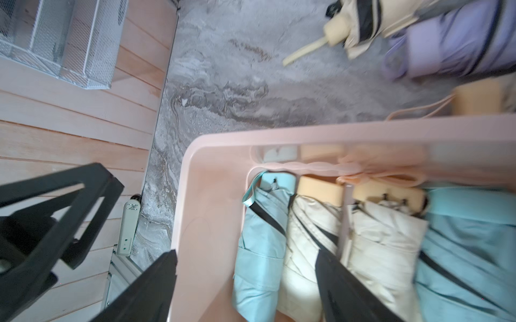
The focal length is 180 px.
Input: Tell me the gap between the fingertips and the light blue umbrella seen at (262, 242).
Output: 0.123m
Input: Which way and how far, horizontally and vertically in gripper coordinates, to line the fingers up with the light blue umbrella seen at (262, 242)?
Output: 0.016m to the right and 0.087m down
